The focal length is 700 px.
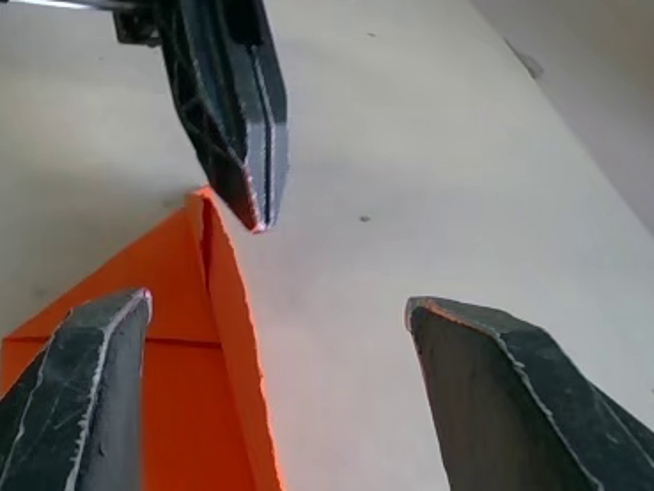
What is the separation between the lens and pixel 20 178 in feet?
0.70

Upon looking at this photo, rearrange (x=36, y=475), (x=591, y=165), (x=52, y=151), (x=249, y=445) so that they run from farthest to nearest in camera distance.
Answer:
(x=591, y=165), (x=52, y=151), (x=249, y=445), (x=36, y=475)

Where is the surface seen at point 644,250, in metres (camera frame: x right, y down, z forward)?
(0.145, 0.002, 0.341)

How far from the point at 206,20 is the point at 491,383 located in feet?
0.48

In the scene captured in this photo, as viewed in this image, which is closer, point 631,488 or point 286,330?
point 631,488

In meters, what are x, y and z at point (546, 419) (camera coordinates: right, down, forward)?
(0.021, 0.017, 0.070)

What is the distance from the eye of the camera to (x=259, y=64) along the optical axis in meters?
0.20

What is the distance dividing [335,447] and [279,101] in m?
0.10

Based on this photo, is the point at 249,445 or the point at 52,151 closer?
the point at 249,445

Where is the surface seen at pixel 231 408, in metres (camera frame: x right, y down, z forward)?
(-0.026, 0.043, 0.183)

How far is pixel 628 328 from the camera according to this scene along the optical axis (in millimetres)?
296

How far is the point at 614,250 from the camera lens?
0.33 meters

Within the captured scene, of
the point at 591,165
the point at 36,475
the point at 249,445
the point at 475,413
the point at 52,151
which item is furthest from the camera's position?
the point at 591,165

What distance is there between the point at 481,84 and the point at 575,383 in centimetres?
33.3

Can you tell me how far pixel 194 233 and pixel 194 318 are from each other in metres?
0.03

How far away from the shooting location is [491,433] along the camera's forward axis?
8.1 centimetres

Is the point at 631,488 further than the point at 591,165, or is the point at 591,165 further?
the point at 591,165

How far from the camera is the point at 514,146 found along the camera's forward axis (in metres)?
0.36

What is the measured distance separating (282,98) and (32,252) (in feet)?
0.29

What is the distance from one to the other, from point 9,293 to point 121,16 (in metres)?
0.09

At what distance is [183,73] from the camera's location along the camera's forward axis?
0.632 ft

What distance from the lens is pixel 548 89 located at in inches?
16.33

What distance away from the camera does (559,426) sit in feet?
0.23
